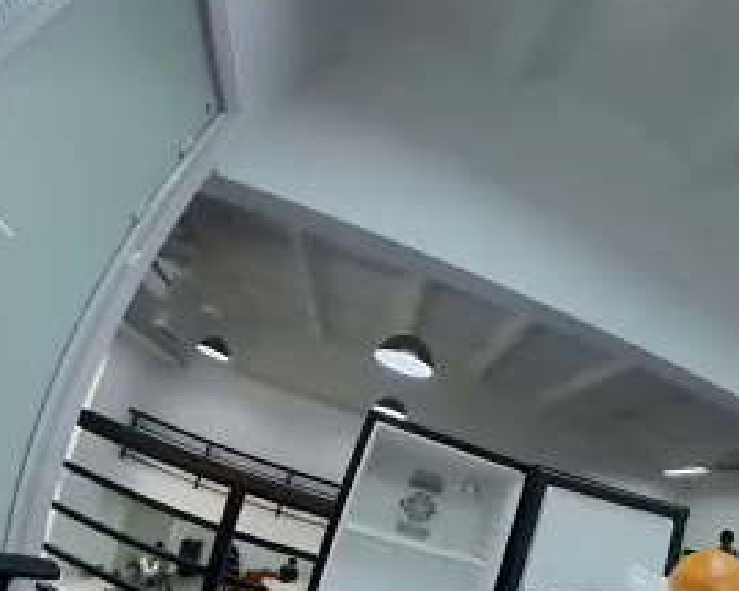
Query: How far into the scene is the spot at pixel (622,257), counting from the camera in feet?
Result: 6.8
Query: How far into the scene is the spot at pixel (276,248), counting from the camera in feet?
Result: 14.9
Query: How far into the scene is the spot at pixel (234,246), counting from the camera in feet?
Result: 15.8
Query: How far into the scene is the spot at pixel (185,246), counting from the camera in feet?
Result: 16.4
